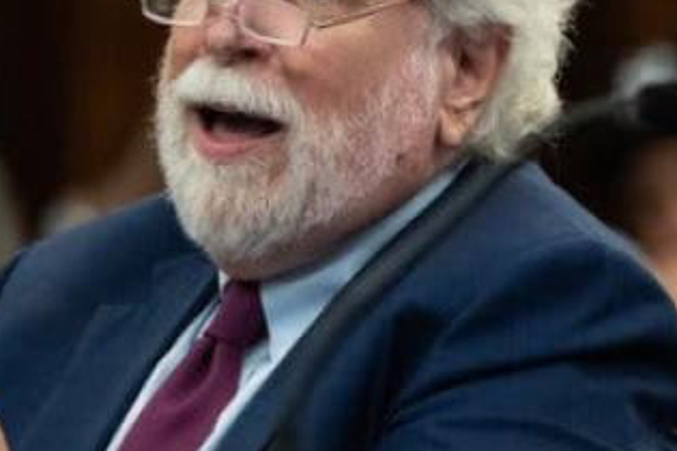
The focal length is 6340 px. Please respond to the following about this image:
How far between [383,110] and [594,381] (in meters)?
0.50

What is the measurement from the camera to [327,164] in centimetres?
568

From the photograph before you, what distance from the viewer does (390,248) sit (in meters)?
5.74

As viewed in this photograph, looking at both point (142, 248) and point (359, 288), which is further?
point (142, 248)

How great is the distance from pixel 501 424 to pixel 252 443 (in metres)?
0.30

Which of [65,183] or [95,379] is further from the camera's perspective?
[65,183]

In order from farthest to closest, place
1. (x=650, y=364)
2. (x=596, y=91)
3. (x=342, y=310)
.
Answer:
1. (x=596, y=91)
2. (x=650, y=364)
3. (x=342, y=310)

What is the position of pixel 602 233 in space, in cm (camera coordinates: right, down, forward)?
(23, 1, 558)

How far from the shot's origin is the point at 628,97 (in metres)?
4.84

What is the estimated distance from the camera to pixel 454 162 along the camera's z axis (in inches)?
232

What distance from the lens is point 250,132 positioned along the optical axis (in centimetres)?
579

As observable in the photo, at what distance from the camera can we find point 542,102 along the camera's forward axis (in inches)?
236

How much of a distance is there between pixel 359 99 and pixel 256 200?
0.14 metres

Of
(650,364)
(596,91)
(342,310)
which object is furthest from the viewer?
(596,91)

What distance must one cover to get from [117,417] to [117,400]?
0.08 ft

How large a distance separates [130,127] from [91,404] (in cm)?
700

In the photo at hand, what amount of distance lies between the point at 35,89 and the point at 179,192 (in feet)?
23.6

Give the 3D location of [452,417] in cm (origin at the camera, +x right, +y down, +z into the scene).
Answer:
(9, 16, 529)

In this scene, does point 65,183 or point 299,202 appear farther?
point 65,183

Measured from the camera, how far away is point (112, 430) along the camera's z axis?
19.3 ft

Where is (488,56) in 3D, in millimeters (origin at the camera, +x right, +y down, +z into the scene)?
(140, -157, 5916)

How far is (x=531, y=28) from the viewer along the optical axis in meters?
5.90

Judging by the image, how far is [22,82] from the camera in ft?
42.5
